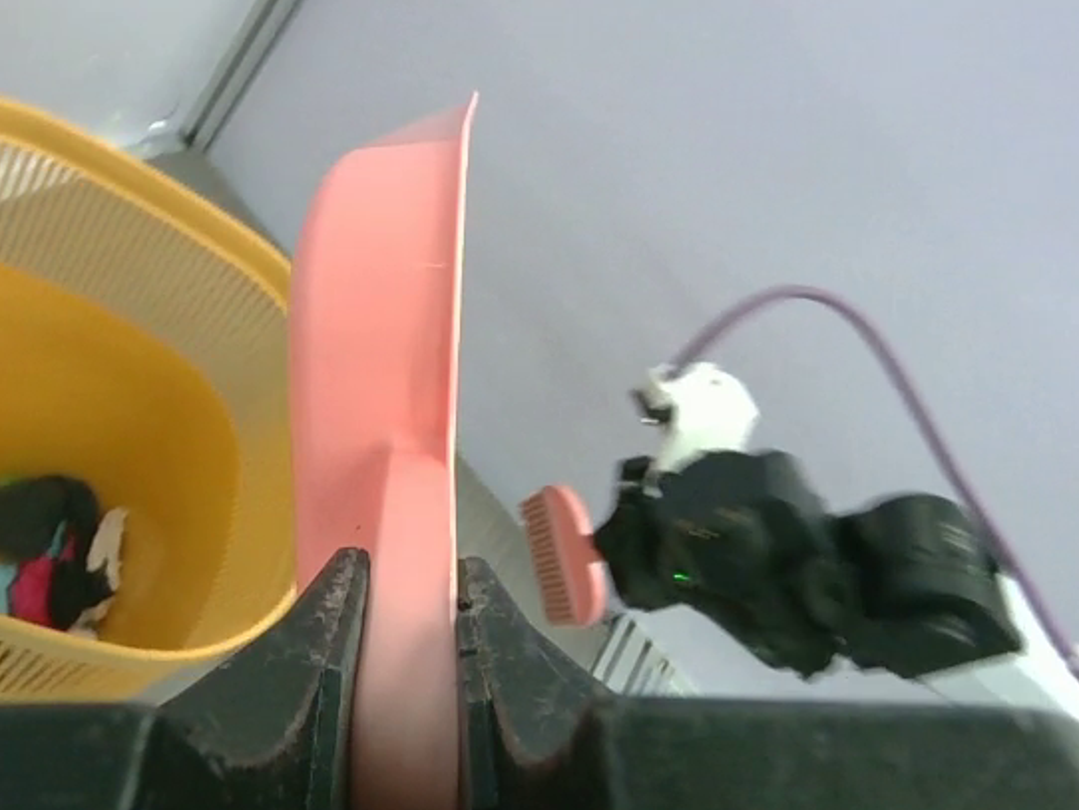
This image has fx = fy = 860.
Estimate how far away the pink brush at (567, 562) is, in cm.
68.0
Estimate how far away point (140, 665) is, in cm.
33.3
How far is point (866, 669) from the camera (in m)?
0.422
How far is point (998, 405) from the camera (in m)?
0.699
